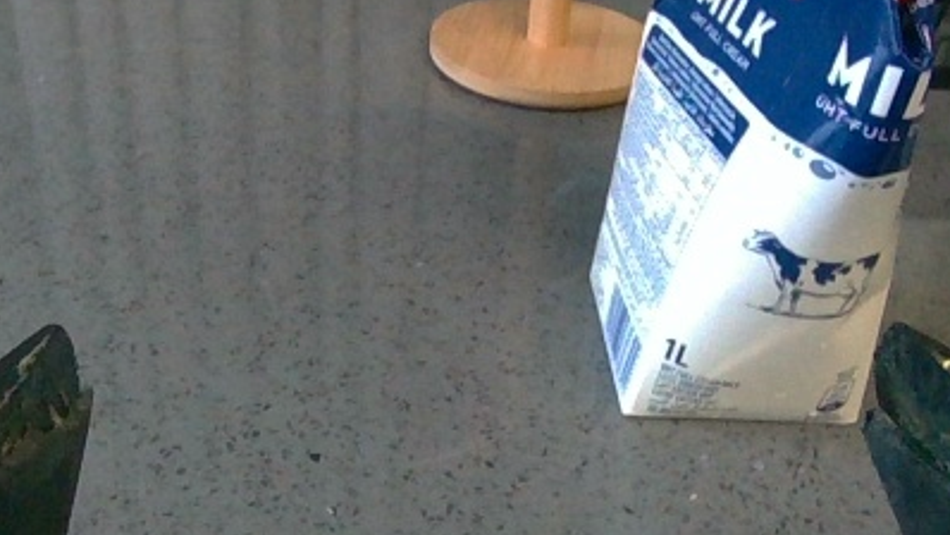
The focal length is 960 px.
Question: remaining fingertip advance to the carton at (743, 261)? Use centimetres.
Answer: The carton at (743, 261): 12.4 centimetres.

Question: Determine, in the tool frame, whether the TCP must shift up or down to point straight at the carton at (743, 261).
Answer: Shift down.

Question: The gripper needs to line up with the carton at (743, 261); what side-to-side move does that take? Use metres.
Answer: About 0.089 metres right.

